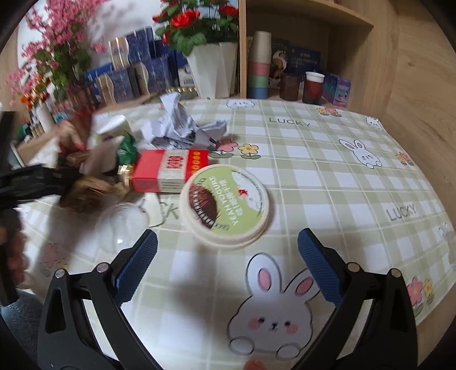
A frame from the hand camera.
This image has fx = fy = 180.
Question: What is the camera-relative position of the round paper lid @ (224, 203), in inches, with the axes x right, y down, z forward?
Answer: [-0.1, 0.7, 6.1]

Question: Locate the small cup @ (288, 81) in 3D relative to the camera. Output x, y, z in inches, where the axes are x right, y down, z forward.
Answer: [7.9, -13.3, 19.3]

